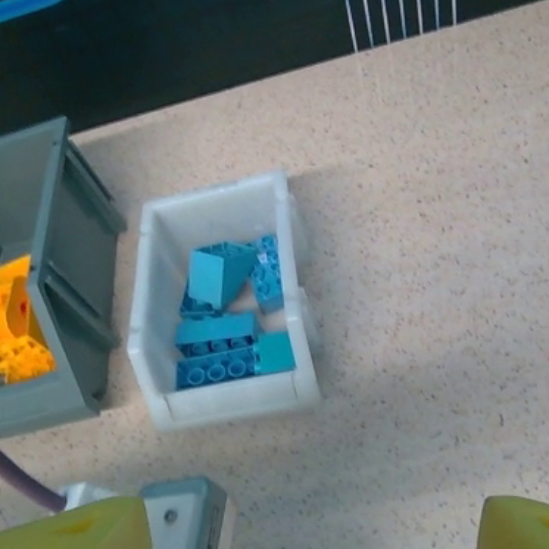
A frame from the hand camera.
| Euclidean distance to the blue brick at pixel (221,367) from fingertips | 34.0 centimetres |
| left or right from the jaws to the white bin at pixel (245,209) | left |
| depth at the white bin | 46.6 centimetres |
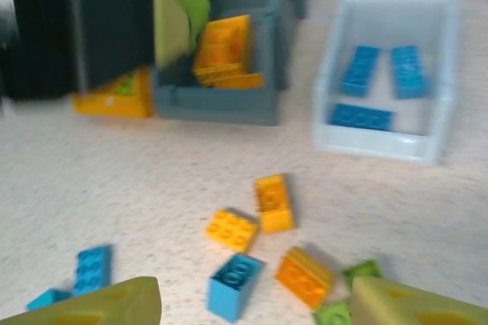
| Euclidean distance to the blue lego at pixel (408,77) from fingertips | 36.3 centimetres |
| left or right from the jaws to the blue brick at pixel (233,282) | left |
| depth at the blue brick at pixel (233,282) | 30.8 centimetres |
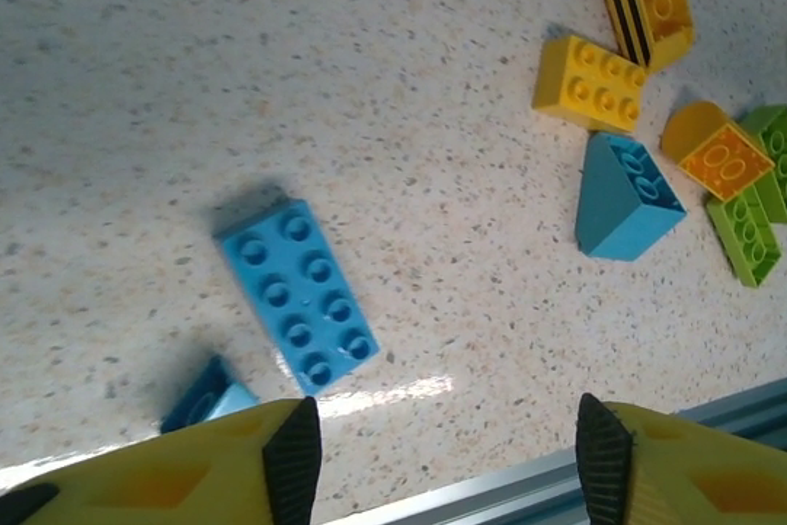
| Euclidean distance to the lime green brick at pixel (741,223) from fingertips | 29.4 centimetres |
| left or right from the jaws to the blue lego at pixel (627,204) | right |
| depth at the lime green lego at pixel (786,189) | 32.8 centimetres |
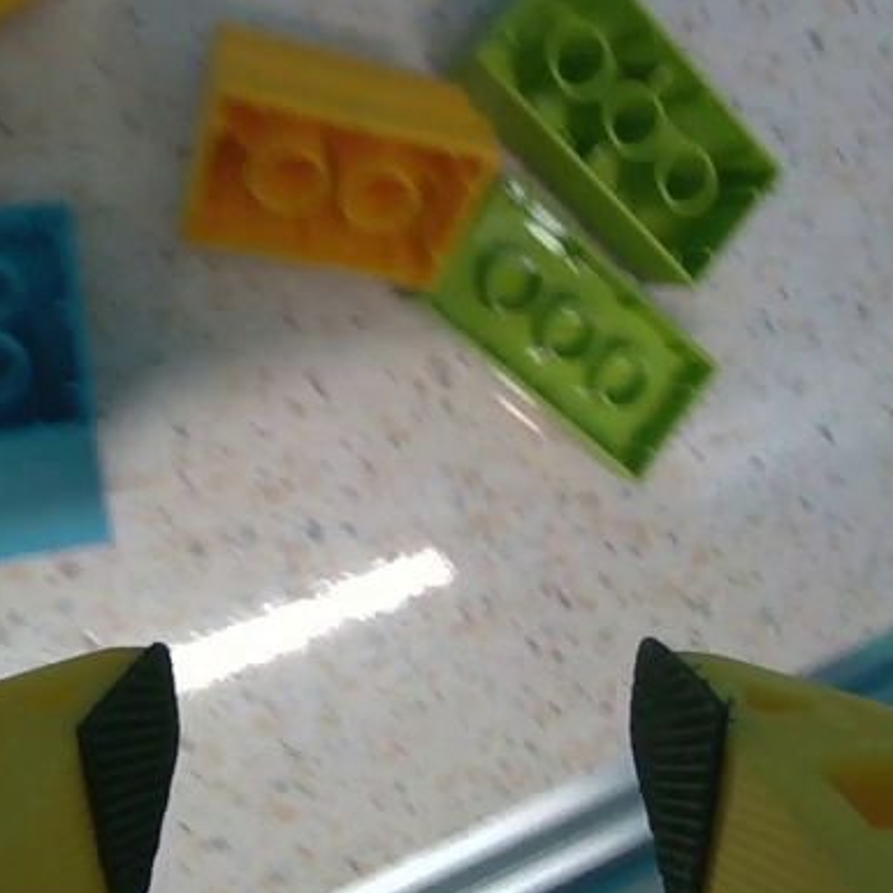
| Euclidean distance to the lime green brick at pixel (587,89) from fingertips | 12.0 centimetres |
